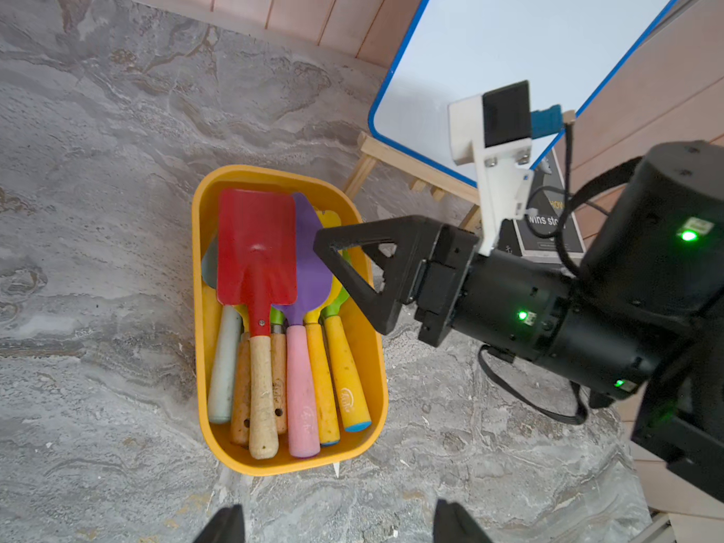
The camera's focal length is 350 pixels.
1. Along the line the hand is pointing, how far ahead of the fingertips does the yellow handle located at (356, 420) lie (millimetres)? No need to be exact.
172
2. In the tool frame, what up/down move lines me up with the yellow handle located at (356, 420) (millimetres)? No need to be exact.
down by 124
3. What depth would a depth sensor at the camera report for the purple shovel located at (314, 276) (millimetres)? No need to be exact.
312
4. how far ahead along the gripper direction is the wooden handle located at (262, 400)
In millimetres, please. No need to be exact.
160
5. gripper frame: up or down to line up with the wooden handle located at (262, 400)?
down
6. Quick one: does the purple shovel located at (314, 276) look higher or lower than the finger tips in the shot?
higher
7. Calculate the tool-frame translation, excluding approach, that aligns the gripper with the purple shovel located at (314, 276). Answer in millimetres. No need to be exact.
left by 21 and down by 23
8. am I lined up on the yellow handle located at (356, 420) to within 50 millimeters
no
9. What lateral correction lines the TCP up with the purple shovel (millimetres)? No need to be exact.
left by 21
